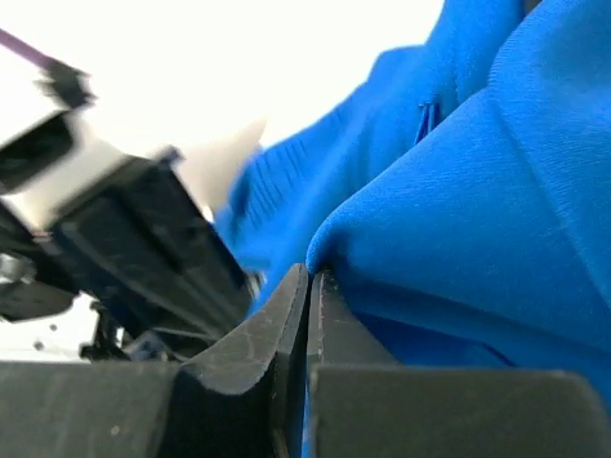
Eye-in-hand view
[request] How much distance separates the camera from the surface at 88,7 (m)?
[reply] 0.616 meters.
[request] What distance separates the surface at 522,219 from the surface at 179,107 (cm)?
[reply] 64.8 centimeters.
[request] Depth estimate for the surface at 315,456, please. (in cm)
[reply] 3.1 centimeters.
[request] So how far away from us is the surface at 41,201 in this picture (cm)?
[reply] 24.4 centimeters.
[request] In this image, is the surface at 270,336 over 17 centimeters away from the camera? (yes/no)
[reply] No.
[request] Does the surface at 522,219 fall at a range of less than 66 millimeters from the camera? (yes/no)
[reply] No.
